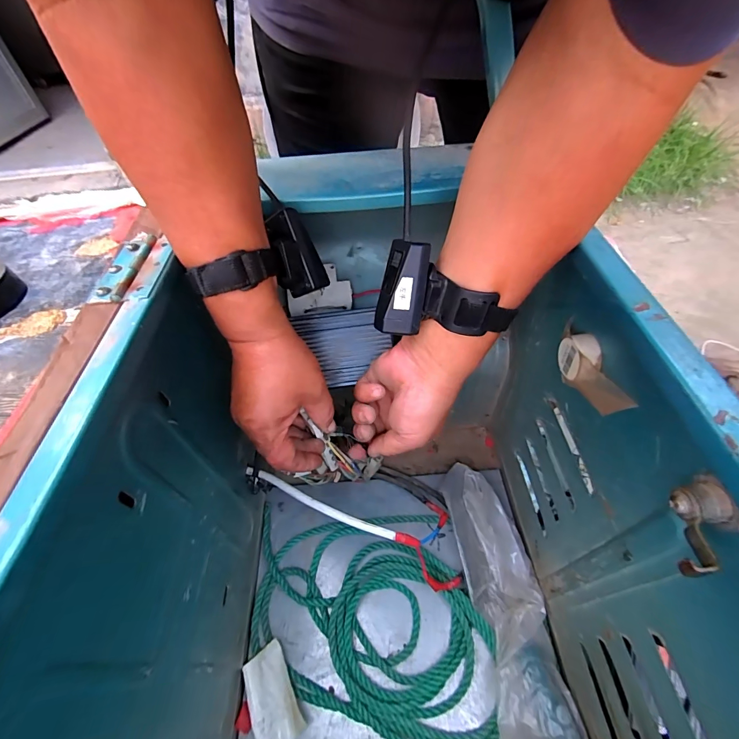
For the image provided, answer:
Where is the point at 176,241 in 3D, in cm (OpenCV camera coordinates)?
(-13.1, -8.7, 24.8)

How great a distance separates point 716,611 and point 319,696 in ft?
1.139

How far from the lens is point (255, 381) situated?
289mm

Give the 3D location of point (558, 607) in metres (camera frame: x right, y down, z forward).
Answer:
(0.186, 0.234, 0.359)

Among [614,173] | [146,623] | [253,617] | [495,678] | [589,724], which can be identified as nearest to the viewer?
[614,173]

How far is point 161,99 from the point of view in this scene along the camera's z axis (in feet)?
0.668

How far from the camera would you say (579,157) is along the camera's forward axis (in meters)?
0.207

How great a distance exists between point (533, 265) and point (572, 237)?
0.093ft

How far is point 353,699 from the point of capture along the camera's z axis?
352 mm

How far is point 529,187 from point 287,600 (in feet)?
1.530

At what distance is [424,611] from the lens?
0.403 meters

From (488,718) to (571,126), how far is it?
48.3cm

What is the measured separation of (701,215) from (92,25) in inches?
72.95

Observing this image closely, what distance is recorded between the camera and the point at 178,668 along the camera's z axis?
0.878ft

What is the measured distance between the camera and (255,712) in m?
0.355

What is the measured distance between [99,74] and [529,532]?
1.734 feet

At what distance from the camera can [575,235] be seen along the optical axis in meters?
0.242

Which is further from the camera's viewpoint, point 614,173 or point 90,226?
point 90,226

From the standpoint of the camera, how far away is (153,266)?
0.845ft

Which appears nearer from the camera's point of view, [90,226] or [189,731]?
[189,731]

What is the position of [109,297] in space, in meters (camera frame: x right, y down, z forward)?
(-0.169, -0.047, 0.237)

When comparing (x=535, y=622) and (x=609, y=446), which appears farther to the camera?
(x=535, y=622)

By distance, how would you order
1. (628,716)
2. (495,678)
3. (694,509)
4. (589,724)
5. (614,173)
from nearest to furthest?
(694,509) < (614,173) < (628,716) < (589,724) < (495,678)
